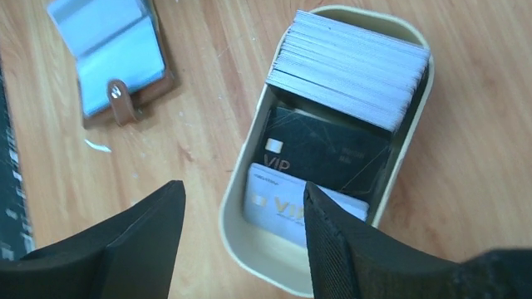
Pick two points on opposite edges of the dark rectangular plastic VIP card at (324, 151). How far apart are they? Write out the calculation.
Real size: about 8.7 cm
Edges: (264, 131), (381, 171)
Apparent size = sqrt((381 - 264)^2 + (171 - 131)^2) = 124 px
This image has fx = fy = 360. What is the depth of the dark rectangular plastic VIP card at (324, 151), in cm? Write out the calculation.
Distance = focal length * real size / apparent size = 360 * 8.7 / 124 = 25.3 cm
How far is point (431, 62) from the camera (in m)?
0.209
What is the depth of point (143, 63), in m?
0.321
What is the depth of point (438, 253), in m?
0.245
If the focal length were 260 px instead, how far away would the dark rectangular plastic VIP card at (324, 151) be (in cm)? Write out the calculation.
Distance = focal length * real size / apparent size = 260 * 8.7 / 124 = 18.2 cm
